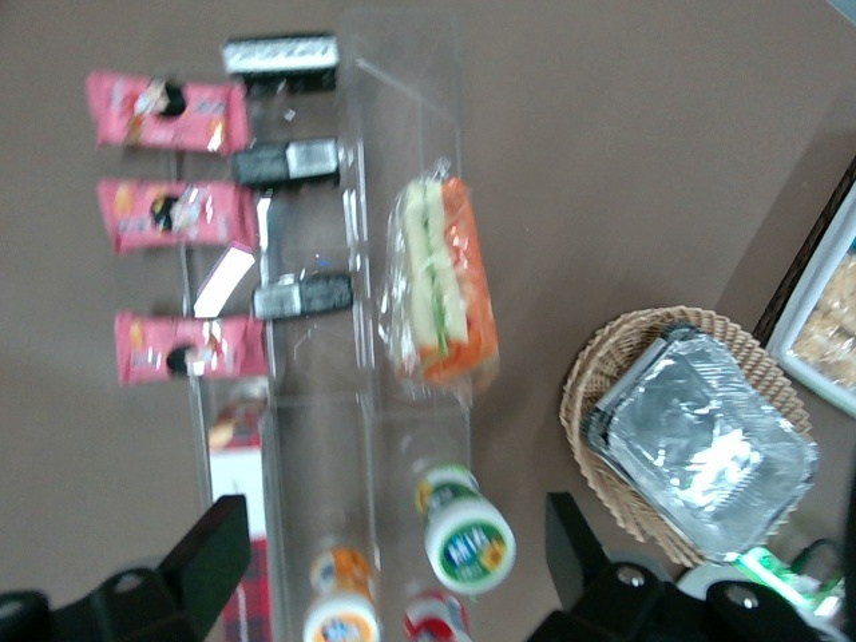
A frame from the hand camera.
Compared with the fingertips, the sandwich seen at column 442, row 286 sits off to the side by 0.014 m to the right.
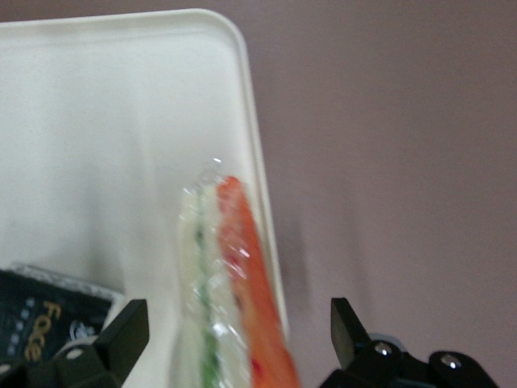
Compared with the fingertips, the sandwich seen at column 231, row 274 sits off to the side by 0.008 m to the left.
